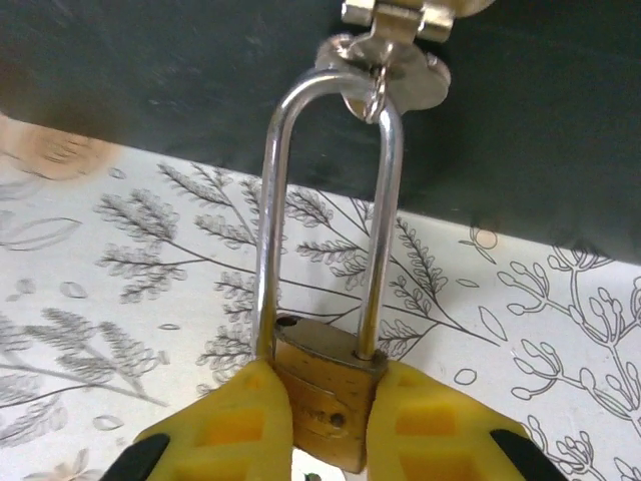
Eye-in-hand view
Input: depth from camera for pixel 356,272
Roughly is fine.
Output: roughly 5 in
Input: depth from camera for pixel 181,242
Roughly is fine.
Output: roughly 5 in
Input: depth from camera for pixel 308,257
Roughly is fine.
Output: roughly 5 in
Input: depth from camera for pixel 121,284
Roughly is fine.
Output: roughly 4 in
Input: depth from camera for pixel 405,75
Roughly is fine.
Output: roughly 3 in
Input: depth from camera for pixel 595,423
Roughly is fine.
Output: roughly 4 in
